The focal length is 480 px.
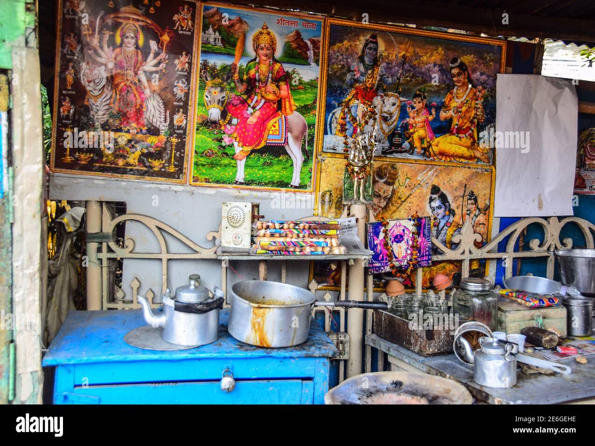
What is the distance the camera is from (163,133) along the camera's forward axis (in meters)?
3.67

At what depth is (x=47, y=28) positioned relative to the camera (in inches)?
137

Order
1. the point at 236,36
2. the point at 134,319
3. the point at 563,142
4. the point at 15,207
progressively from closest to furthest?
the point at 15,207
the point at 134,319
the point at 236,36
the point at 563,142

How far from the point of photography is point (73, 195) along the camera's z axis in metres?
3.49

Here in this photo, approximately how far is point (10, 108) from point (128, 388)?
156 cm

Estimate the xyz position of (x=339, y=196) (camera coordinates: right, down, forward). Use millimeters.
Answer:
(362, -229, 4068)

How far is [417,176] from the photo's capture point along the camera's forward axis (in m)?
4.26

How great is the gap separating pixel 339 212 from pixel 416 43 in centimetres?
164

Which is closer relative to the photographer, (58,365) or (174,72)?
(58,365)

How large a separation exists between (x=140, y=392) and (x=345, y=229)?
1.93 metres

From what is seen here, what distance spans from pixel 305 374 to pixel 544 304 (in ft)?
6.59

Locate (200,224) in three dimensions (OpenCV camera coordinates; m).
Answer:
(-0.77, 0.01, 3.80)

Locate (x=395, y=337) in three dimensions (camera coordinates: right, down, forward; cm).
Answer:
(72, 83, 347)

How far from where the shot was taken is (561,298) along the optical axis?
3.74m

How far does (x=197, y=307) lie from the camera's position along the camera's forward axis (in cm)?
268

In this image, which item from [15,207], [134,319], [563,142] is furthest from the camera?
[563,142]

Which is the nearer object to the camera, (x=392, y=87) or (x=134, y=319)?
(x=134, y=319)

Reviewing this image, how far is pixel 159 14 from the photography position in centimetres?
359

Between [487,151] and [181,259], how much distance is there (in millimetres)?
2917

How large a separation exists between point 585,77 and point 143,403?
6.63 metres

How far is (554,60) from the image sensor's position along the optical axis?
204 inches

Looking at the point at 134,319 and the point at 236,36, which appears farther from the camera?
the point at 236,36
